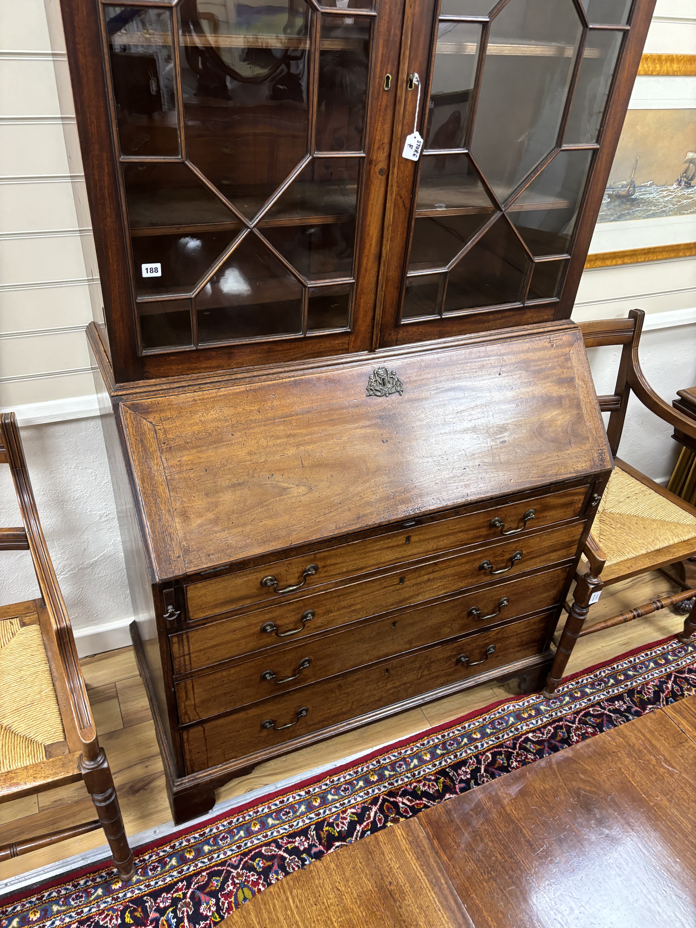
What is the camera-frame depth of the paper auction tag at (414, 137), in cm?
131.8
